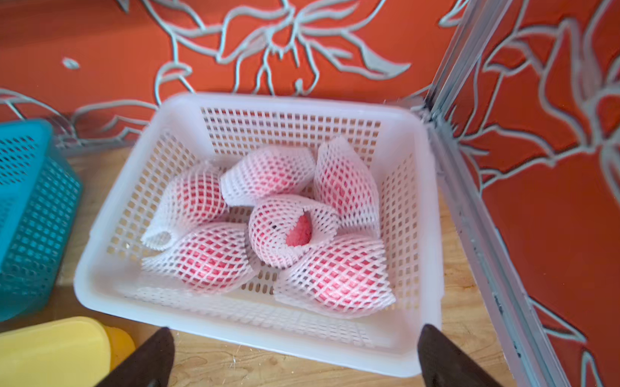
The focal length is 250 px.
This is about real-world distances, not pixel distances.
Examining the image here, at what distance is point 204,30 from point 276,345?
0.372 meters

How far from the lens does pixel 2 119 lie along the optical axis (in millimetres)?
400

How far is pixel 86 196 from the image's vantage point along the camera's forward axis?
401 mm

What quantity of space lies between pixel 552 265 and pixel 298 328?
31.5 centimetres

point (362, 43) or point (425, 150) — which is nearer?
point (425, 150)

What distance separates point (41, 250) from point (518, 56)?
0.657 metres

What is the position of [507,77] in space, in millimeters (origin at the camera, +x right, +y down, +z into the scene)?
(261, -143, 351)

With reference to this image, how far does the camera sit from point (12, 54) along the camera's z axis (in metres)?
0.328

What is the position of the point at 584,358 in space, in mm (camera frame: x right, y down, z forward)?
(301, 170, 294)

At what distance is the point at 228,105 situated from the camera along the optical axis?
1.134 ft

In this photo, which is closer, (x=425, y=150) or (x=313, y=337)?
(x=313, y=337)

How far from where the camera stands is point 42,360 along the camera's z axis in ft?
0.968

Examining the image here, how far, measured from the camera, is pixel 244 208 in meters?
0.384

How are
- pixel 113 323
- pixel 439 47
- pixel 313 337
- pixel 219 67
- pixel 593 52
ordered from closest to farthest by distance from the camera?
pixel 313 337, pixel 593 52, pixel 113 323, pixel 219 67, pixel 439 47

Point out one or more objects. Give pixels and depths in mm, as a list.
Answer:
- white basket [288,101]: 334 mm

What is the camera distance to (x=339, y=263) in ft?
0.844

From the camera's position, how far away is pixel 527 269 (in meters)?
0.354

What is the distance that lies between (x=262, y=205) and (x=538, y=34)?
0.364 m
